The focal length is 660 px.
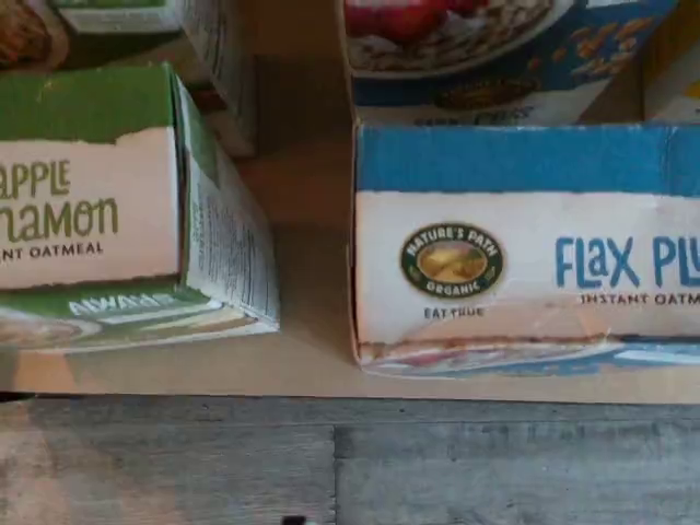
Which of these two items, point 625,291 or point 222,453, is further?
point 222,453

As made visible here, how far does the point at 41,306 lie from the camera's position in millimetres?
181

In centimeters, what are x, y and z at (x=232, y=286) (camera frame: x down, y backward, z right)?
(0.4, -24.0, -4.6)

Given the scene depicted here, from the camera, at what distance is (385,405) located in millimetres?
448

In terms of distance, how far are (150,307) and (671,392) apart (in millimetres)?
301

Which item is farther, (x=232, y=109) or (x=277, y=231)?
(x=277, y=231)

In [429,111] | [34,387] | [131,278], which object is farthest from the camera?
[34,387]

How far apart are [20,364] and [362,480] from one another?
0.733 feet

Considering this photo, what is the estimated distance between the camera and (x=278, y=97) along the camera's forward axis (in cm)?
39.2

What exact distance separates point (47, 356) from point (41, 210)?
0.225 m

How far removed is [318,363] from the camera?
0.374m

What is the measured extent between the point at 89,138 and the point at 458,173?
10.3 cm

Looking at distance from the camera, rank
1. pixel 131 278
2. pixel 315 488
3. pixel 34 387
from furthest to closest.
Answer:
pixel 315 488 > pixel 34 387 > pixel 131 278

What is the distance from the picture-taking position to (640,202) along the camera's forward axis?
185 mm

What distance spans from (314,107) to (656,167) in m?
0.242

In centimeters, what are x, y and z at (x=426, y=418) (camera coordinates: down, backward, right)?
(9.8, -44.7, 4.5)

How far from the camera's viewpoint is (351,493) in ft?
1.454

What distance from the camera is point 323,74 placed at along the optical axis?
1.286 feet

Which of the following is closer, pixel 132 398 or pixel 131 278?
pixel 131 278

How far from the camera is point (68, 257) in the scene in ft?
0.583

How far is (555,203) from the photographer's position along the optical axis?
0.184 m

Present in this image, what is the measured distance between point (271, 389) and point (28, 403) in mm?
195

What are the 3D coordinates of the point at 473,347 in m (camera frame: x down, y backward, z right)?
(0.019, -0.176, 0.030)
